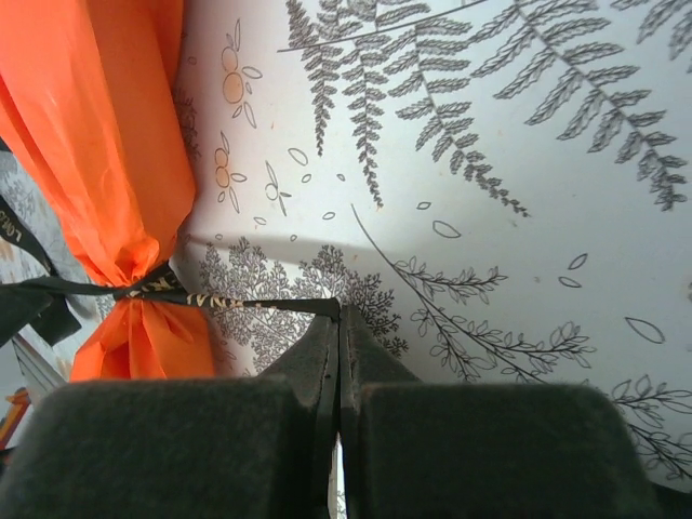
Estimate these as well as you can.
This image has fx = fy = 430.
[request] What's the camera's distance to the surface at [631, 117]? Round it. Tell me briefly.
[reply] The surface at [631, 117] has a depth from the camera of 8 centimeters.
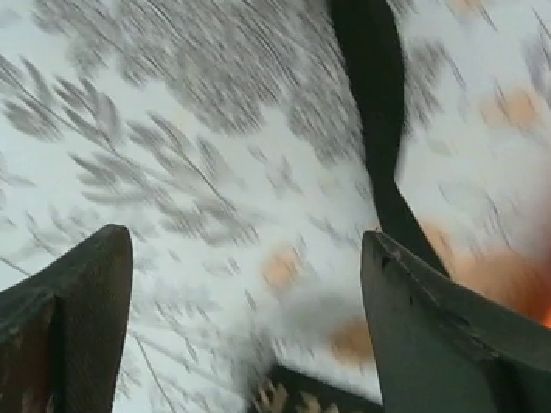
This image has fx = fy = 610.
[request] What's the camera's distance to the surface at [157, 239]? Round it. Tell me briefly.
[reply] The surface at [157, 239] has a depth from the camera of 21 centimeters.
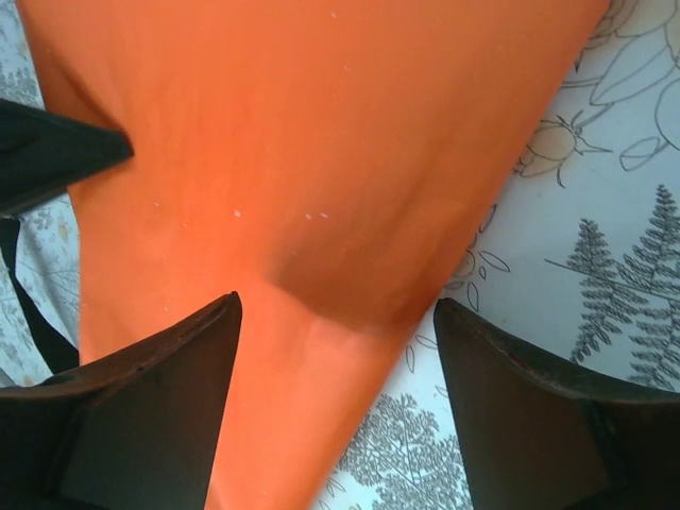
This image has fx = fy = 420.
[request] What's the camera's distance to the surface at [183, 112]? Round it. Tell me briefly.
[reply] The surface at [183, 112] has a depth from the camera of 19 centimeters.
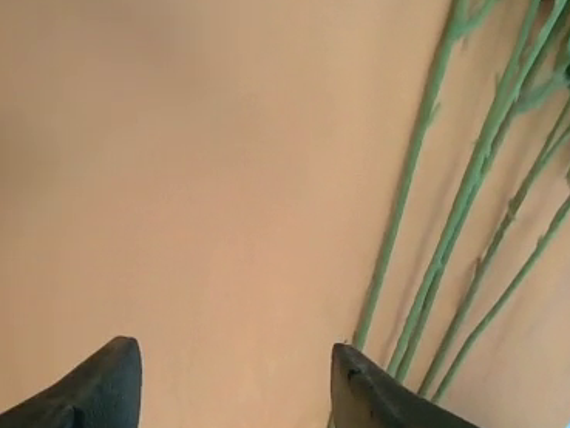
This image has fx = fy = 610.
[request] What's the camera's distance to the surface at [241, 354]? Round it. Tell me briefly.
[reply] The surface at [241, 354] has a depth from the camera of 27 centimeters.
